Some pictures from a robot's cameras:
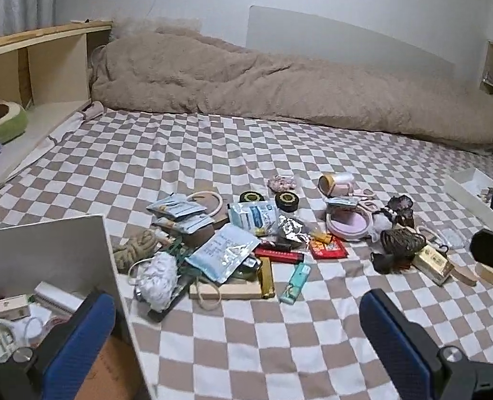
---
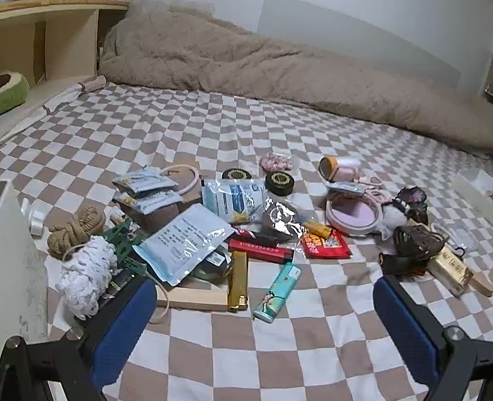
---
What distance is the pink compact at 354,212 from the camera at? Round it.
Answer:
15 inches
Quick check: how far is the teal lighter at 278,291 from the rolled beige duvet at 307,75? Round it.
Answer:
32 inches
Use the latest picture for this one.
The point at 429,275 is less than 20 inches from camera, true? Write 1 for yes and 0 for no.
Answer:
1
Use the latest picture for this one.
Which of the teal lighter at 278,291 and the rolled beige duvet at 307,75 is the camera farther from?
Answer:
the rolled beige duvet
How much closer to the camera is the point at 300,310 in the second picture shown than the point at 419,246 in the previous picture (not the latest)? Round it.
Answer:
8 inches
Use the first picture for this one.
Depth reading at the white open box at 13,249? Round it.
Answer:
10 inches
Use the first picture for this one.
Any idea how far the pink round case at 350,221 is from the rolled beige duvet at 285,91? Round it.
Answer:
25 inches
